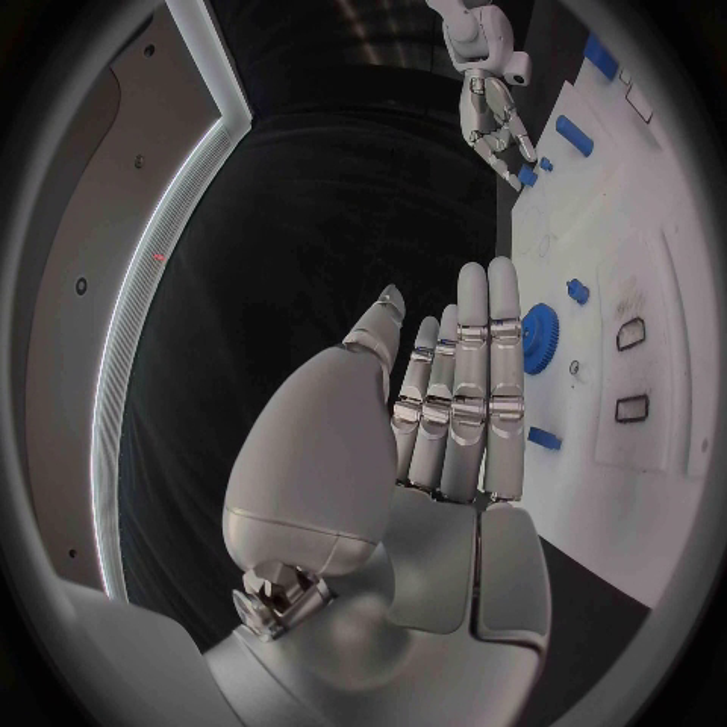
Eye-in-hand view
Prompt: Looking at this photo, what's the depth of the blue gear at <541, 327>? Give it in centimeters. A rough figure will do. Use a full sentence.
Response: The camera is separated from the blue gear at <541, 327> by 16 centimetres.

Prompt: Which is at a greater distance from the camera, the surface at <421, 273> or the surface at <353, 146>? Use a full sentence.
Response: Looking at the surface at <421, 273> and the surface at <353, 146>, the one further back is the surface at <353, 146>.

Prompt: From where this photo was taken, how far away is the surface at <273, 255>? Give it in centimeters. A rough figure will do. Use a full sentence.
Response: Along the camera's viewing axis, the surface at <273, 255> is 69 centimetres out.

Prompt: i need the depth for the surface at <238, 327>
Give it in centimeters. A rough figure will do. Use a full sentence.
Response: The camera is separated from the surface at <238, 327> by 66 centimetres.

Prompt: Please tell me the depth of the surface at <323, 326> as seen from the camera. Give it in centimeters. A rough figure will do. Use a full sentence.
Response: The estimated depth of the surface at <323, 326> from the camera is 63 centimetres.

Prompt: I'd like the distance from the camera to the surface at <290, 161>. Give it in centimeters. A rough figure will do. Use a full sentence.
Response: In this image, the depth of the surface at <290, 161> is roughly 79 centimetres.

Prompt: Based on this photo, what's the distance between the surface at <323, 326> and the blue gear at <541, 327>? Give it in centimeters. A rough figure will do. Use a full sentence.
Response: Between the surface at <323, 326> and the blue gear at <541, 327>, the distance is 57 centimetres.

Prompt: The surface at <238, 327> from the surface at <273, 255>, distance? Give it in centimeters. A rough figure will do. Use a full sentence.
Response: Between the surface at <238, 327> and the surface at <273, 255>, the distance is 25 centimetres.

